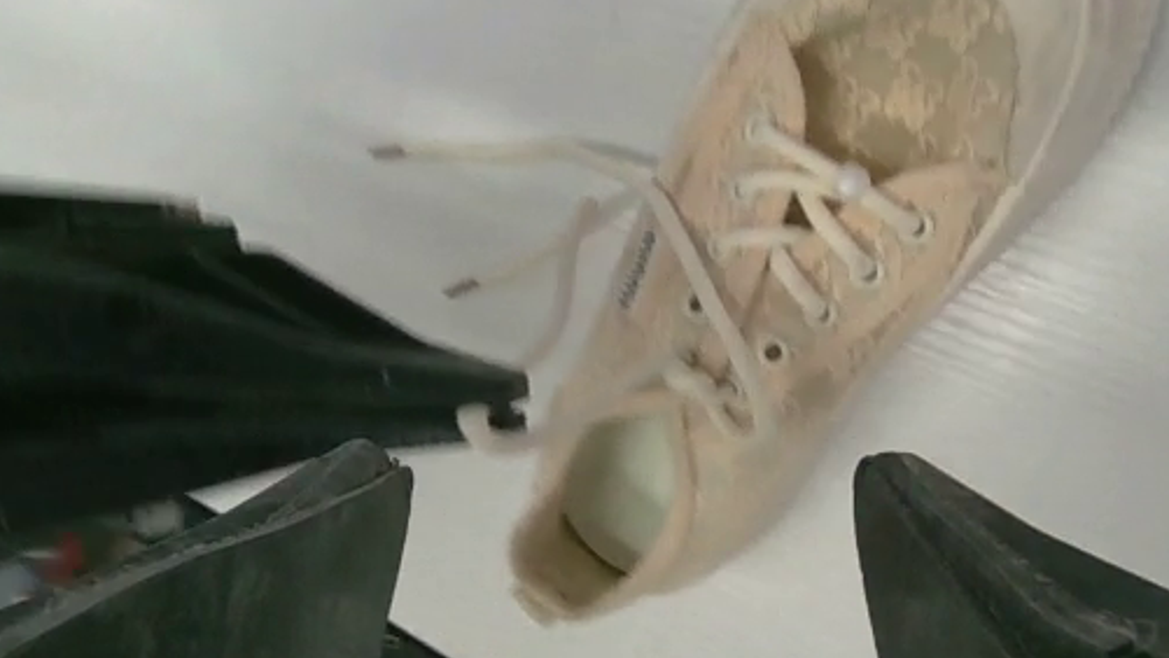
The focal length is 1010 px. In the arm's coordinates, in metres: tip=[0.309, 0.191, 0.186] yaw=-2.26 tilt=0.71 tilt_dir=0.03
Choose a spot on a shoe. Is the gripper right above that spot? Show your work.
Shoe: at (943, 24)
Spot straight below the gripper: (878, 264)
Offset right in the picture ~ 0.008 m
Offset up in the picture ~ 0.057 m
Picture right, in the arm's axes = (cos(yaw), sin(yaw)) = (cos(-2.26), sin(-2.26)) = (-0.636, -0.772)
Picture up, in the arm's axes = (-sin(yaw), cos(yaw)) = (0.772, -0.636)
Move = offset right * picture right + offset up * picture up = 0.008 * (-0.636, -0.772) + 0.057 * (0.772, -0.636) = (0.039, -0.042) m
Target = tip + move = (0.309, 0.191) + (0.039, -0.042) = (0.348, 0.149) m
Distance to move = sqrt(0.039**2 + (-0.042)**2) = 0.057 m
Lined up (within 0.02 m)? 0.057 >= 0.02, so no
